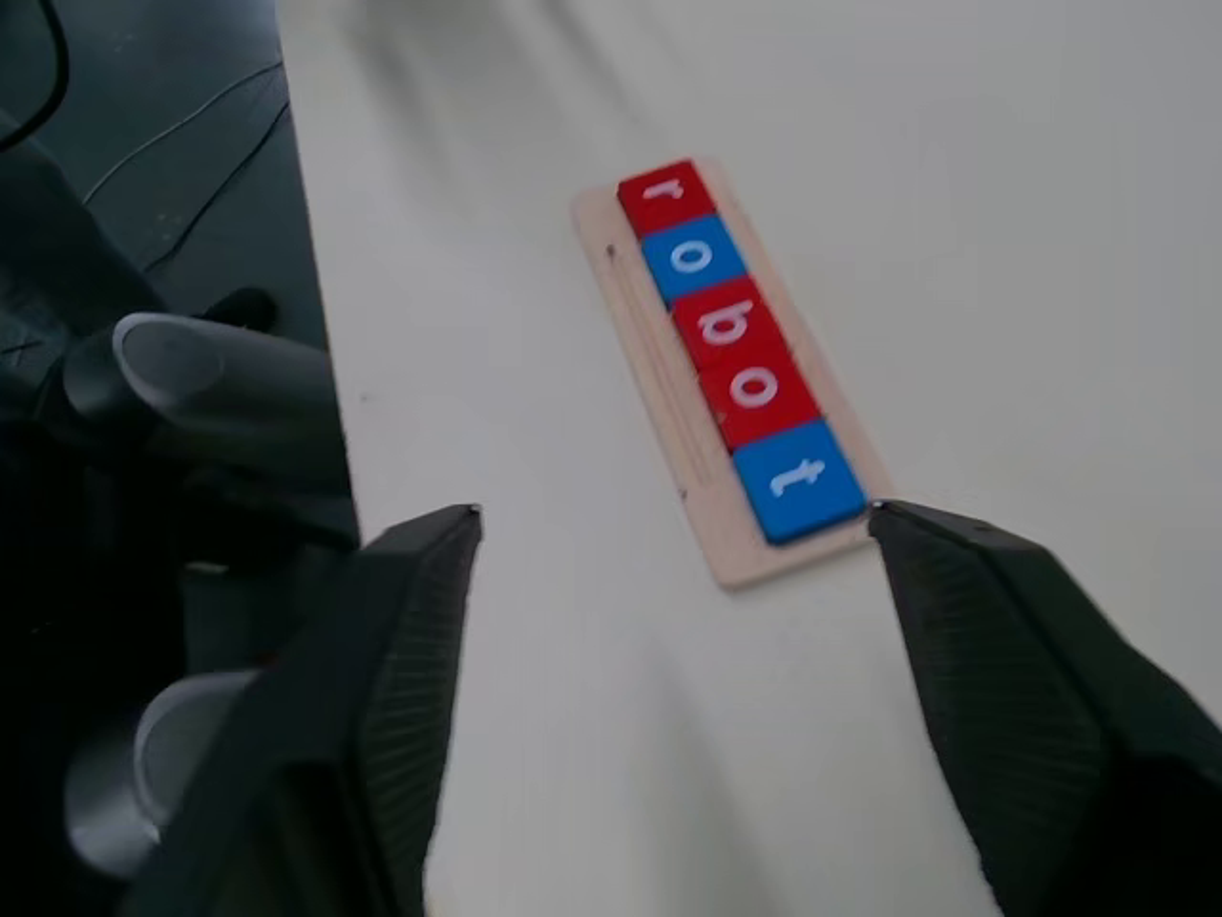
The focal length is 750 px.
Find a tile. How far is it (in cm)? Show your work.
Pixel: (799, 482)
Opposite edges: (749, 502), (846, 462)
Size in the image = sqrt((846 - 749)^2 + (502 - 462)^2) = 105 px
Physical size: about 3.3 cm
Distance from the camera = focal length * physical size / size in the image = 750 * 3.3 / 105 = 23.6 cm
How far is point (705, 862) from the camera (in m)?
0.199
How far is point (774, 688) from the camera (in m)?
0.216
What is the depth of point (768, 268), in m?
0.277
